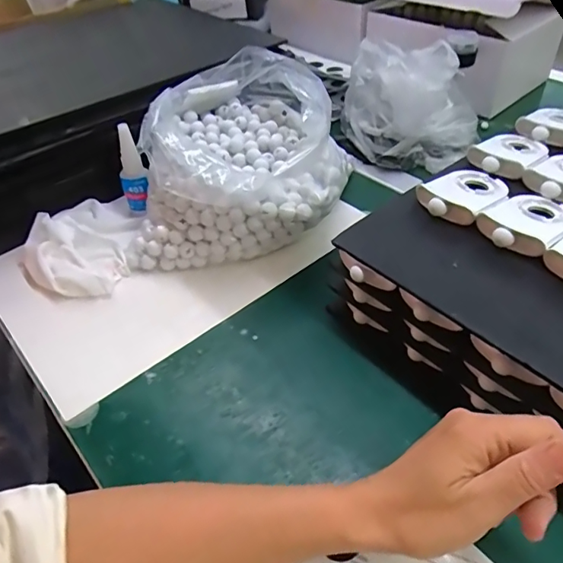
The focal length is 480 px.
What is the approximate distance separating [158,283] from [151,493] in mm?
248

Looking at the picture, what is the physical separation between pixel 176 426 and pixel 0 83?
517 millimetres

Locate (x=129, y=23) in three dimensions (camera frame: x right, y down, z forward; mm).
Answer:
(-274, -467, 868)

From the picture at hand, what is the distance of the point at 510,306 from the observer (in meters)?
0.34

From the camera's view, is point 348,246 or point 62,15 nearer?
point 348,246

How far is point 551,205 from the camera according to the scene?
41.8 cm

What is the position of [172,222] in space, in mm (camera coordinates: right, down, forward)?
(-112, -60, 492)

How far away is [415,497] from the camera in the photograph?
251mm

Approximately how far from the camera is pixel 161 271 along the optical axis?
0.51 meters

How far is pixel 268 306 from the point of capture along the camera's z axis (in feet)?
1.56

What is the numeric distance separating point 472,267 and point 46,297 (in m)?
0.40

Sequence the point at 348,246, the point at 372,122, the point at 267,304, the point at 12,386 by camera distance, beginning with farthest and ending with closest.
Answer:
the point at 12,386, the point at 372,122, the point at 267,304, the point at 348,246

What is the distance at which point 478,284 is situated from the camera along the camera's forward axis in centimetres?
35.7

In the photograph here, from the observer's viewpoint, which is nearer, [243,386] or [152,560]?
[152,560]

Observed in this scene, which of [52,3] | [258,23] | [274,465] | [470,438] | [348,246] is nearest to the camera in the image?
[470,438]

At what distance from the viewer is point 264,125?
0.57 m

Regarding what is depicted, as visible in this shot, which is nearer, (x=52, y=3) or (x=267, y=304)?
(x=267, y=304)

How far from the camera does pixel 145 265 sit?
1.663 ft

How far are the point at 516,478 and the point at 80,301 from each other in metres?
0.40

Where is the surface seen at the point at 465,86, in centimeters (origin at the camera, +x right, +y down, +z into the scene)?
(27.6, -29.2, 71.9)

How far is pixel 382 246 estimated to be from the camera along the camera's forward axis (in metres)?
0.38

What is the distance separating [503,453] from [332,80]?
0.75 m

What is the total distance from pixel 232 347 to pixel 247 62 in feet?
1.21
